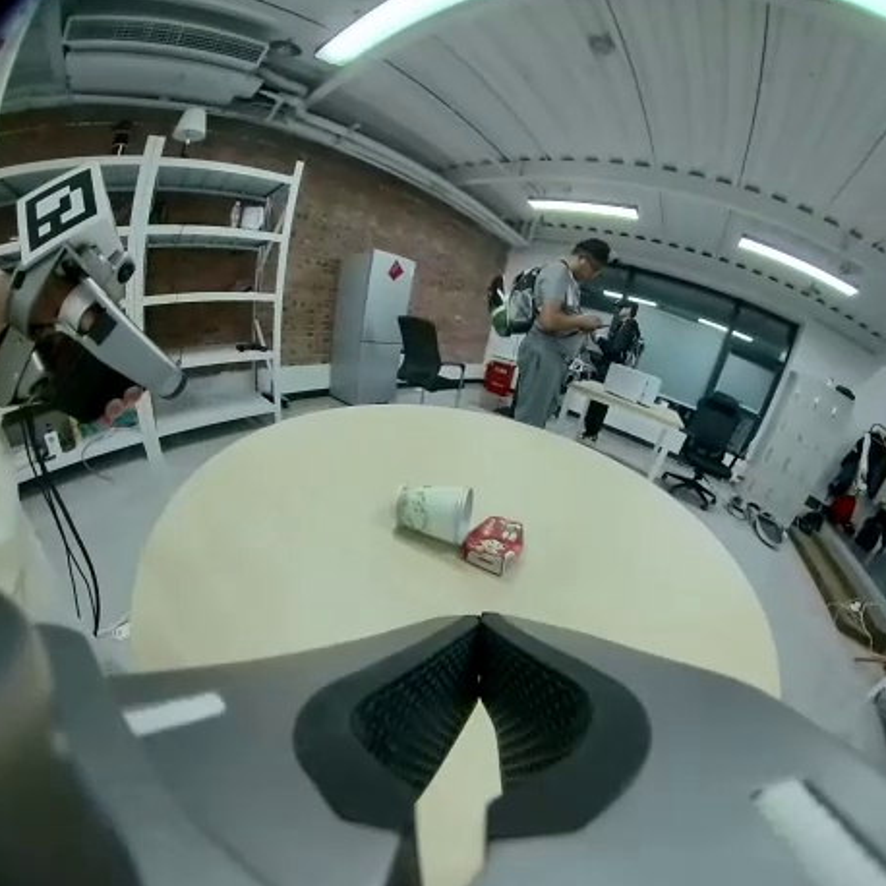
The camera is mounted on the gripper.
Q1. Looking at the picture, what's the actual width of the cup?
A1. 6.4cm

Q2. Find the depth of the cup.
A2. 34.6cm

